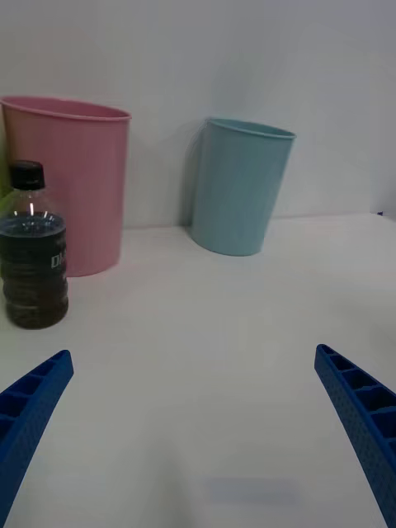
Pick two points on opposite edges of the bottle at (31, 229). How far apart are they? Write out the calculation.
Real size: about 18.5 cm
Edges: (29, 160), (36, 329)
Apparent size = sqrt((36 - 29)^2 + (329 - 160)^2) = 169 px
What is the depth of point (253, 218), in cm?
59.0
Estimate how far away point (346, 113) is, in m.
0.740
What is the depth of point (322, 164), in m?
0.792
